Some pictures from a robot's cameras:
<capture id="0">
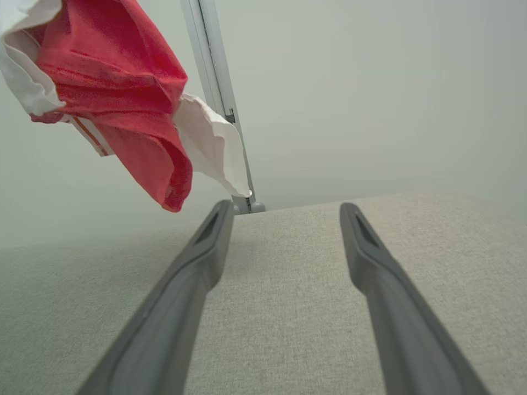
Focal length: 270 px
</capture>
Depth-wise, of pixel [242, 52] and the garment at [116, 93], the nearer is the garment at [116, 93].
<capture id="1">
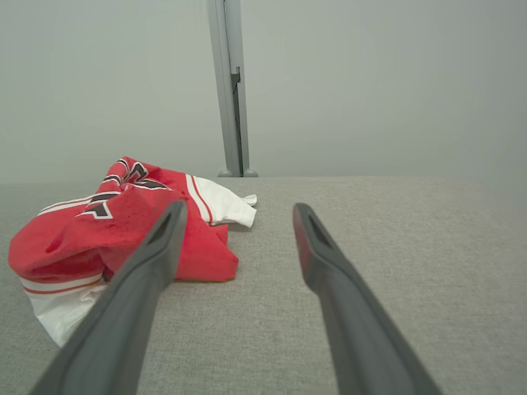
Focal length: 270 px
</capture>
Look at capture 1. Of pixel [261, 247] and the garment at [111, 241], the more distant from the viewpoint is pixel [261, 247].
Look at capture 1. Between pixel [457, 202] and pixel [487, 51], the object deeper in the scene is pixel [487, 51].
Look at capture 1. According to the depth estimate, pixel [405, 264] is 0.252 meters from the camera.
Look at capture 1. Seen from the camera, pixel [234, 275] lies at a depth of 0.236 meters.
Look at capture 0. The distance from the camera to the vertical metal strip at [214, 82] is 0.627 meters.
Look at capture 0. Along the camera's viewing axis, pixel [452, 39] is 0.526 meters out.
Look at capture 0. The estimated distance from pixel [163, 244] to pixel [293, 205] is 0.410 meters.
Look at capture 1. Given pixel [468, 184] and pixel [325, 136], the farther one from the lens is pixel [325, 136].
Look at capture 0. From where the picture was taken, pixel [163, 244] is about 0.410 meters away.
